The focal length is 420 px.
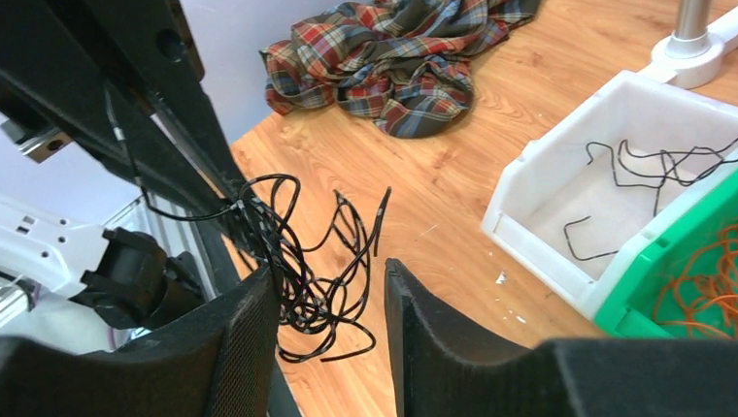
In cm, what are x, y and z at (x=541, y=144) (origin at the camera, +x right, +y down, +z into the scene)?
(14.7, -5.5, 36.1)

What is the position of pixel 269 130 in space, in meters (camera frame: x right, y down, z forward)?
(-0.162, -0.127, 0.675)

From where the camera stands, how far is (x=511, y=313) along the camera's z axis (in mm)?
368

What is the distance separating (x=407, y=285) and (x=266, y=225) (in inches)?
2.71

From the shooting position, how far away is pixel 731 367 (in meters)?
0.034

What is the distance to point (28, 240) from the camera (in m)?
0.348

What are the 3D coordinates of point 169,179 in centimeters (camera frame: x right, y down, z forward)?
(-6.6, -1.0, 13.6)

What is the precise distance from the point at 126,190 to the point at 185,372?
0.755 meters

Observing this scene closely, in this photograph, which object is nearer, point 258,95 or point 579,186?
point 579,186

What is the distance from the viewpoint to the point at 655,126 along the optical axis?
36.9 cm

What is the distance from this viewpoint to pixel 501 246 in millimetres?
378

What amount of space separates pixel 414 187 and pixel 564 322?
0.216 meters

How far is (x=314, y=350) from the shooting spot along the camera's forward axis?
0.419 meters

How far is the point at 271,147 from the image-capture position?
0.648 meters

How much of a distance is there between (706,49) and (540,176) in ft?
0.691

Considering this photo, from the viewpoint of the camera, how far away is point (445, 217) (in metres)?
0.452

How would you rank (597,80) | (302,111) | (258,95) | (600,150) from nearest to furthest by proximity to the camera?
(600,150) < (597,80) < (302,111) < (258,95)

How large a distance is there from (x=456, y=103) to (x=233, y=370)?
0.480 metres

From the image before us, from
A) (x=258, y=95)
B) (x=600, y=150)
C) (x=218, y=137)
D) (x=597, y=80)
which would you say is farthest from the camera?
(x=258, y=95)

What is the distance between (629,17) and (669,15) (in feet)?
0.127

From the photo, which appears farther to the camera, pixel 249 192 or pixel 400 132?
pixel 400 132

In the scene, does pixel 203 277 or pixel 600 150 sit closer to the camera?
pixel 600 150

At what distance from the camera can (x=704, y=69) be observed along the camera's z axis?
413 mm
